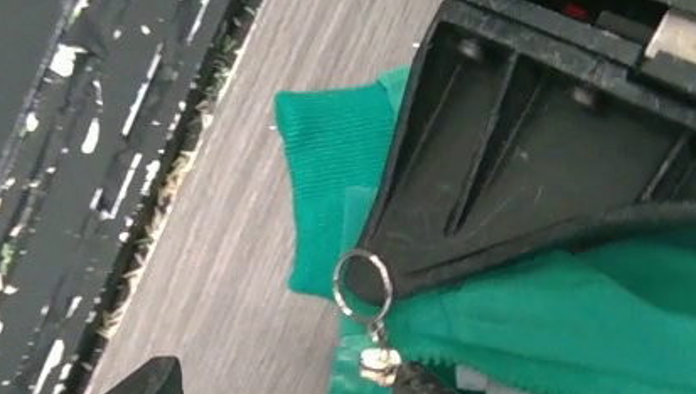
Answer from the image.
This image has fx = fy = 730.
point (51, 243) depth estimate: 12 in
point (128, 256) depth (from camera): 12 in
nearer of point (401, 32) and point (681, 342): Point (681, 342)
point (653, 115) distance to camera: 6 in
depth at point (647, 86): 6 in
